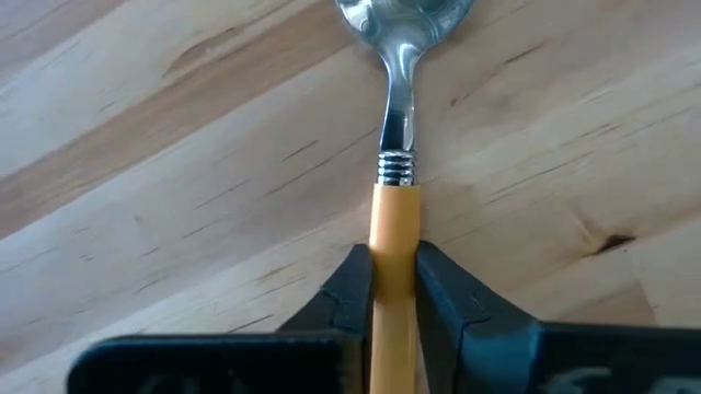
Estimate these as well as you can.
line length the spot at pixel [24, 34] to the spot at pixel [183, 107] (centimeters): 5.1
measured distance the spot at pixel [151, 142] to the spot at pixel [552, 166] (centimeters): 11.8
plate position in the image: Not in view
the spoon at [397, 164] camera depth (centimeters): 9.7
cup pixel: Not visible
